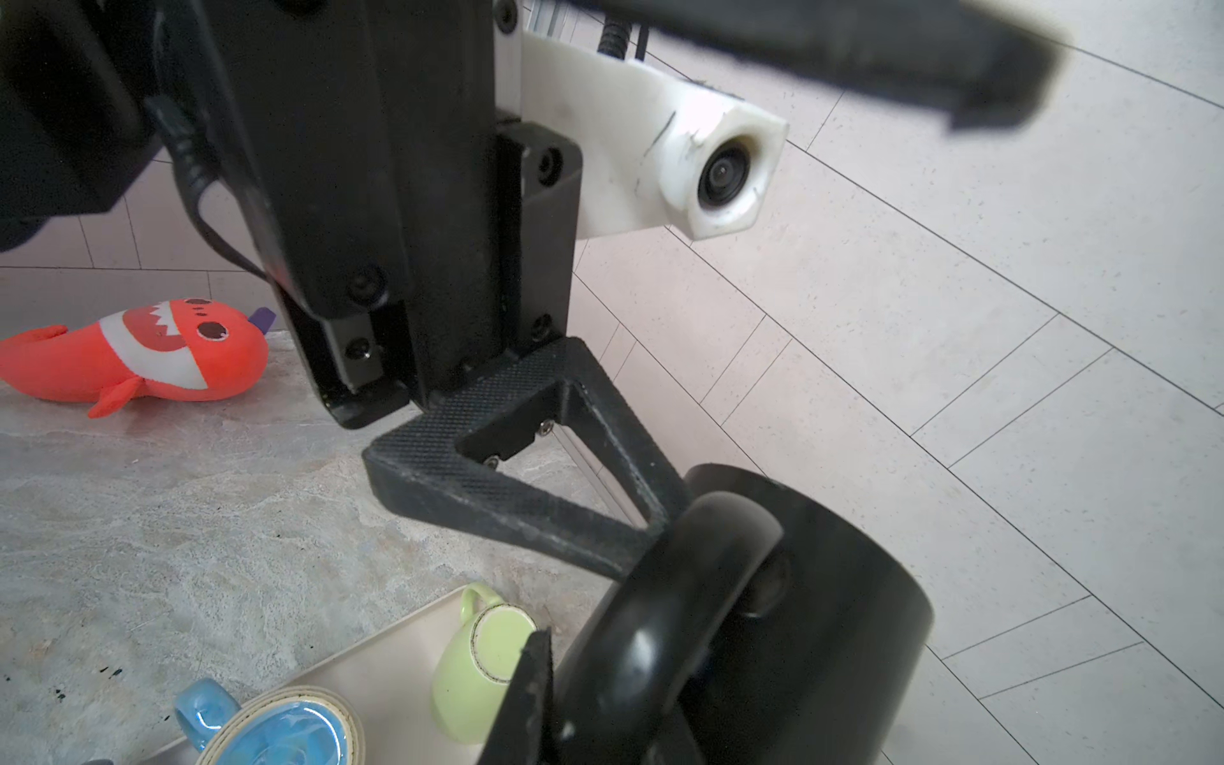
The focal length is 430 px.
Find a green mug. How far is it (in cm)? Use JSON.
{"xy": [478, 662], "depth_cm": 33.0}
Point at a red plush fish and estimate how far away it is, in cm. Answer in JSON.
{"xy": [176, 349], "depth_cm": 42.3}
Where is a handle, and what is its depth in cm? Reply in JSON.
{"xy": [206, 707], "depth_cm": 25.5}
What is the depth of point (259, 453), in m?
0.476
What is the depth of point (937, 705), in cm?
42.4
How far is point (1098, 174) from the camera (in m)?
0.293
